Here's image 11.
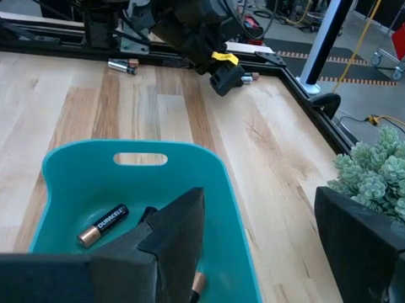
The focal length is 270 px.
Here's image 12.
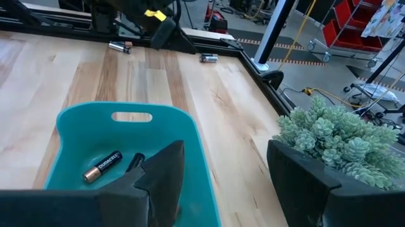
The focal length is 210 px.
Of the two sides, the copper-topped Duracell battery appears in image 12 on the left.
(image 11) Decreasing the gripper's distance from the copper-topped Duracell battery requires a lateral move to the left.
